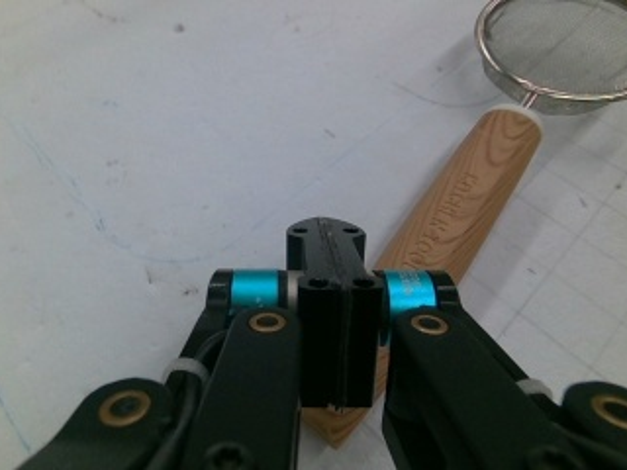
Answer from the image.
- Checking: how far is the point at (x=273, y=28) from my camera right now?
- 208 mm
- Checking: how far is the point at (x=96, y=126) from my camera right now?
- 170 mm
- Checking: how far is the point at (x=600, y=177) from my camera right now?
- 167 mm
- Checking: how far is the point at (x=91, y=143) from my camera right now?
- 165 mm
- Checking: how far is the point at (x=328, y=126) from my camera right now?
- 175 mm
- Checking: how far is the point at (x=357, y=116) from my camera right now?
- 178 mm
